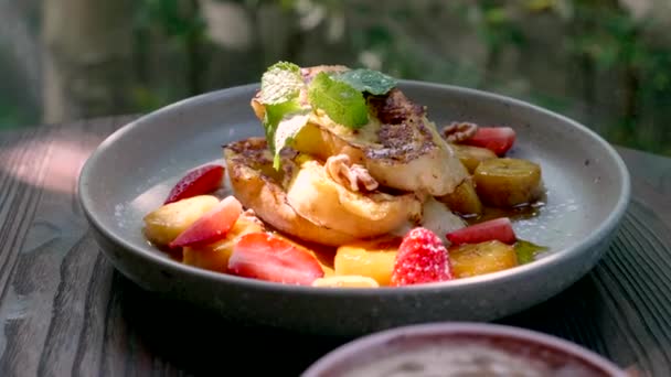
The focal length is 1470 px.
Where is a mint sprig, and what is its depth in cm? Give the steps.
Pixel: (319, 97)
Endpoints: (265, 111), (395, 81)
Span in pixels = sqrt((395 - 265)**2 + (111 - 81)**2) = 133 px
Actual span ~ 6.2 cm
Depth = focal length * actual span / span in pixels = 1470 * 6.2 / 133 = 68.5 cm
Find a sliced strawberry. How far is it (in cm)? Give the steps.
Pixel: (273, 260)
Endpoints: (233, 251), (322, 271)
Span in pixels = sqrt((322 - 233)**2 + (271 - 251)**2) = 91 px
Actual span ~ 3.8 cm
Depth = focal length * actual span / span in pixels = 1470 * 3.8 / 91 = 61.4 cm
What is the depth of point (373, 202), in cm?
64.5
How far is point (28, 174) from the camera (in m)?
0.761
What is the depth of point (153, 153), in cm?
75.4
